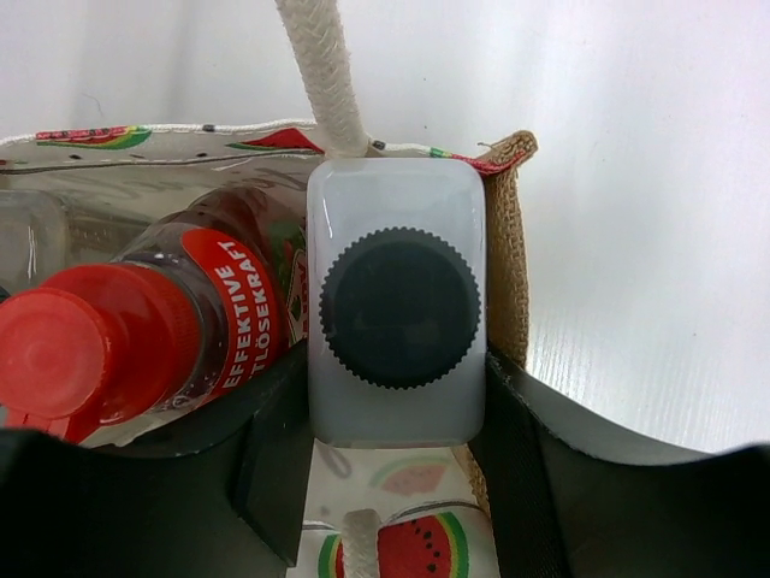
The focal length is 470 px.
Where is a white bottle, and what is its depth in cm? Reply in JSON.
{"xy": [397, 231], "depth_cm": 10.3}
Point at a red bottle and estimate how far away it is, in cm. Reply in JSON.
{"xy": [157, 330], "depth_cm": 7.4}
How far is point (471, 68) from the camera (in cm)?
27.2
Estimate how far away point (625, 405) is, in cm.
28.0
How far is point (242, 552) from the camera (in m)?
0.080
